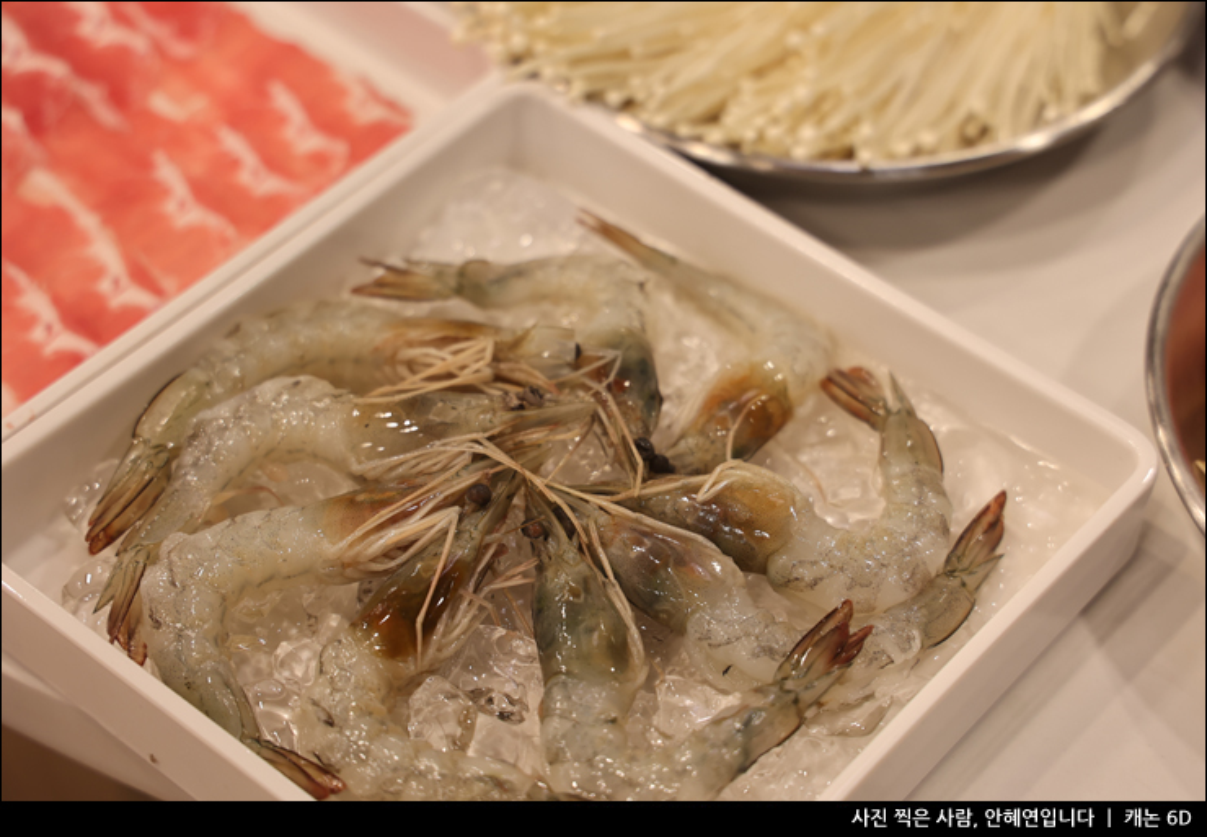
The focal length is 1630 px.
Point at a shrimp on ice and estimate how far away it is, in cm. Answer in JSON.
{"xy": [307, 434], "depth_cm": 34.6}
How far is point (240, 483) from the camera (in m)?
0.349
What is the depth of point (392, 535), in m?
0.328
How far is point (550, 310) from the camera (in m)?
0.390
